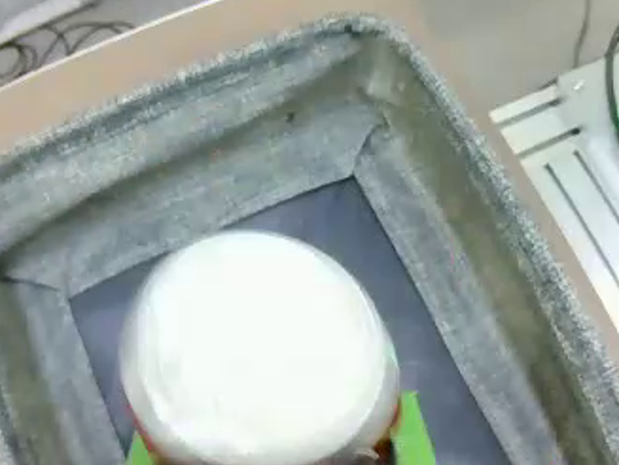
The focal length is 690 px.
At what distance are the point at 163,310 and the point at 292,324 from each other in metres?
0.023

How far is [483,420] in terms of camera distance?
0.309 meters

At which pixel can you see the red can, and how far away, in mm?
(254, 356), 116 mm

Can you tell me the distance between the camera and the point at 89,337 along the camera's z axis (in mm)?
322

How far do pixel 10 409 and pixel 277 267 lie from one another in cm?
17.9

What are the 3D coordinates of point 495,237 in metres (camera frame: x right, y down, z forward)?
(0.081, 0.002, 0.291)

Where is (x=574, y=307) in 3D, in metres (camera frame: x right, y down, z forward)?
(0.102, 0.028, 0.248)

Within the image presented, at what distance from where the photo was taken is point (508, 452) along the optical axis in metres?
0.300

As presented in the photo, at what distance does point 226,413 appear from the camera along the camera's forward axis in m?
0.112

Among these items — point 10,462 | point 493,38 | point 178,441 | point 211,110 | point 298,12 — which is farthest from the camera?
point 493,38

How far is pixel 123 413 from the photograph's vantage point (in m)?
0.307

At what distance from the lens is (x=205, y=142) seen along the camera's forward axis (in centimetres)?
32.1

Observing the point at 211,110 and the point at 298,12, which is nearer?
the point at 211,110

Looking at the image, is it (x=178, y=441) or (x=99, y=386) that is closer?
(x=178, y=441)

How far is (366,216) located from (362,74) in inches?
2.81

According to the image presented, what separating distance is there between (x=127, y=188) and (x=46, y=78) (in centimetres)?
12.3

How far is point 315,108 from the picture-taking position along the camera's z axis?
1.112 feet

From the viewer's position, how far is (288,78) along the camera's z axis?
0.311 metres
